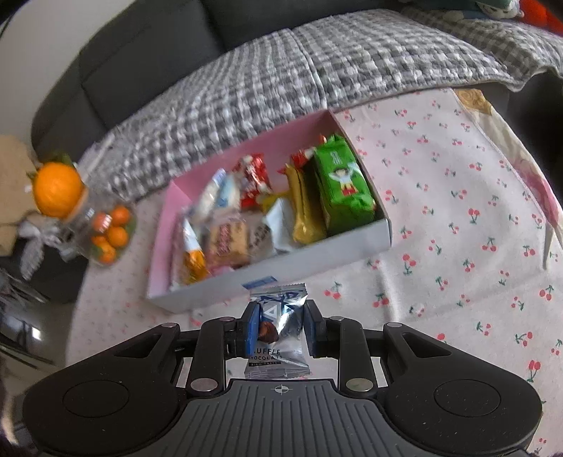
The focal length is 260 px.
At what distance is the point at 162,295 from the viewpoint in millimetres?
246

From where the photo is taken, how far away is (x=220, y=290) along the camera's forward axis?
0.246m

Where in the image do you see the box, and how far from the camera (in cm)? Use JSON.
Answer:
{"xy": [282, 275], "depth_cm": 23.7}

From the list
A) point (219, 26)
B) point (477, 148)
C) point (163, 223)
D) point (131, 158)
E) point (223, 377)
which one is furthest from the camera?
point (219, 26)

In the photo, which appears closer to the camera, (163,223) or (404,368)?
(404,368)

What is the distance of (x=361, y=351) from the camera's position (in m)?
0.070

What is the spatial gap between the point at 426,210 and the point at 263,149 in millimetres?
226

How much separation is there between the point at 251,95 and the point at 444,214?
13.04 inches

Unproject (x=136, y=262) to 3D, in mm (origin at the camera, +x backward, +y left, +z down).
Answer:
(-387, 239, 52)

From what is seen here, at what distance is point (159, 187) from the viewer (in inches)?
18.09

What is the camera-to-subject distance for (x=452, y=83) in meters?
0.294

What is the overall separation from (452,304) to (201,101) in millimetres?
493

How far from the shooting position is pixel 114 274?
0.403 m

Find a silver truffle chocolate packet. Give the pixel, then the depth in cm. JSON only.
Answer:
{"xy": [279, 328], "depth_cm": 12.0}

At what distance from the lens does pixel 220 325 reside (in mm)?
87

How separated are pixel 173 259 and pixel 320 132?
251mm

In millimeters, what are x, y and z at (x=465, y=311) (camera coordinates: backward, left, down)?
(-168, -149, 64)

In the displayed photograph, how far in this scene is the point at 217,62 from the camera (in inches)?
26.30

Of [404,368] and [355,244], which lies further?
[355,244]

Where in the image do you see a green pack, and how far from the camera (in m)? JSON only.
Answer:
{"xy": [342, 183], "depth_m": 0.221}
